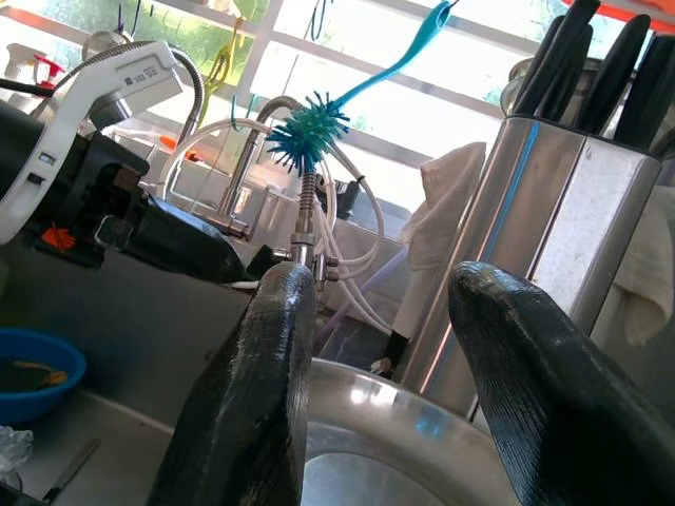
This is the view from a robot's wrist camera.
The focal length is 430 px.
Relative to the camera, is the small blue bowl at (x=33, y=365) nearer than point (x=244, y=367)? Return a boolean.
false
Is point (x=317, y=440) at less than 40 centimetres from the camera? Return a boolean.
true
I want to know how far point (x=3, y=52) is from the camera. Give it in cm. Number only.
67.0
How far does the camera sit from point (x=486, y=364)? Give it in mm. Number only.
83
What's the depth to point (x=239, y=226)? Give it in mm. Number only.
583
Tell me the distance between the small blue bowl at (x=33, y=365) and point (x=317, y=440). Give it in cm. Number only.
52.3
